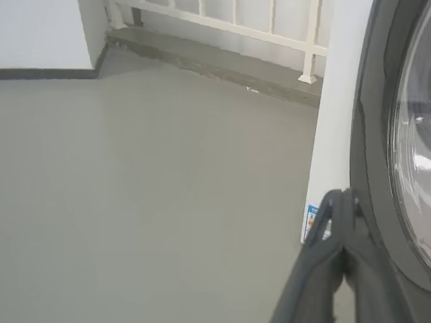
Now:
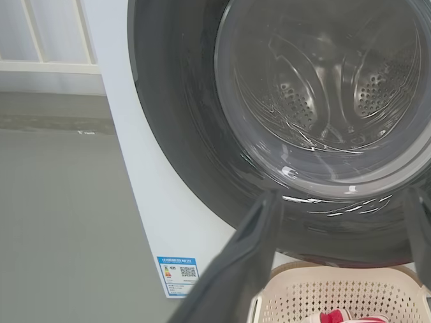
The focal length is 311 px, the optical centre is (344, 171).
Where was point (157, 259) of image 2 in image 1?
[308, 207]
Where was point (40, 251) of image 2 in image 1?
[206, 174]
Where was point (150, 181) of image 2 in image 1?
[329, 139]
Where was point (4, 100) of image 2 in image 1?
[195, 48]
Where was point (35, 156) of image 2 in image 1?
[210, 98]
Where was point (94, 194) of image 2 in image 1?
[249, 141]
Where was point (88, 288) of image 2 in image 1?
[238, 214]
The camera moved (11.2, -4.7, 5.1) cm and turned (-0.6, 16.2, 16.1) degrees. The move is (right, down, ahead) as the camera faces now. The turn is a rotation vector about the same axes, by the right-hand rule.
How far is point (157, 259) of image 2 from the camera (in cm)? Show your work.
Same point in image 1: (308, 207)
Lens distortion: small
Corrected for the turn = (308, 207) rotated by (0.6, -16.2, -16.1) degrees = (227, 228)
Parallax in x = 227 - 157 = 70 px
Pixels from centre = 227 - 344 = -117 px
Depth = (focal length * move right - pixels from centre * move ahead) / parallax = (311 * 11.2 - (-117) * 5.1) / 70 = (3483.2 - (-596.7)) / 70 = 4079.9 / 70 = 58.3 cm
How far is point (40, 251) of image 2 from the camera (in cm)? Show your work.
Same point in image 1: (206, 174)
Lens distortion: too large to triangulate
Depth ≈ 72.8 cm
